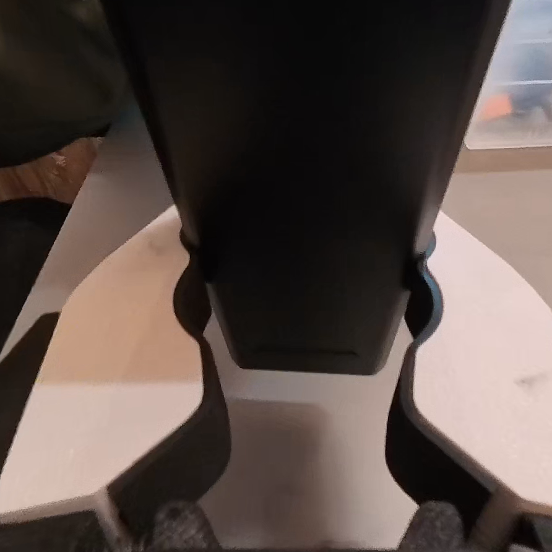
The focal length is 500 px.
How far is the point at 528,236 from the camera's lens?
26.3 centimetres

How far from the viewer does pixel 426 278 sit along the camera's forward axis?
3.88 inches

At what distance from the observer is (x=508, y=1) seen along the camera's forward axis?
0.186 feet

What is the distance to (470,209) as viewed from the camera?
0.909 feet

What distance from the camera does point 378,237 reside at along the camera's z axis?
9.5 centimetres

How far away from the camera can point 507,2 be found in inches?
2.23

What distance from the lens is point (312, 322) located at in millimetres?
123

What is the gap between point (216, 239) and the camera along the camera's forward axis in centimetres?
10.0
